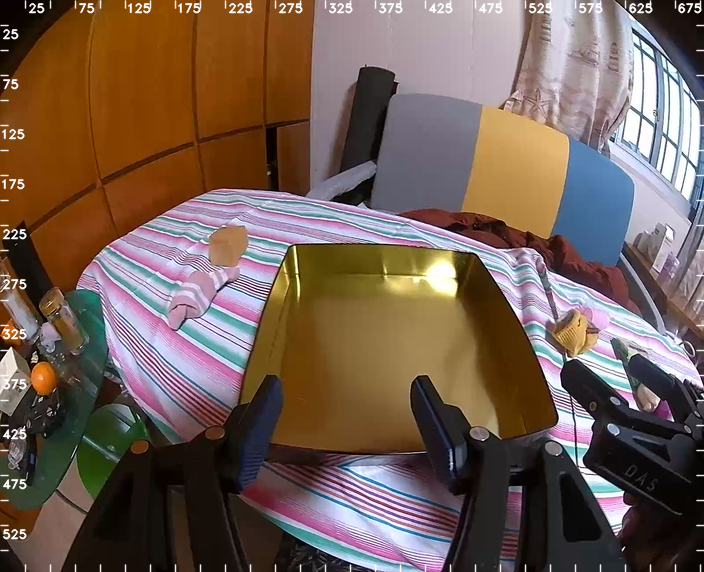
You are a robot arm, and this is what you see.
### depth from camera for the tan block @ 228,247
0.407 meters

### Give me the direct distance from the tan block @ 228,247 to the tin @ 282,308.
0.172 meters

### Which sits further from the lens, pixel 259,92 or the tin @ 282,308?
Pixel 259,92

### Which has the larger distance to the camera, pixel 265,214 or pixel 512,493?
Pixel 265,214

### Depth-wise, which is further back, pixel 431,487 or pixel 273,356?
Pixel 273,356

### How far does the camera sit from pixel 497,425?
0.223 meters

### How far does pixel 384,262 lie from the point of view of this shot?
0.384 meters

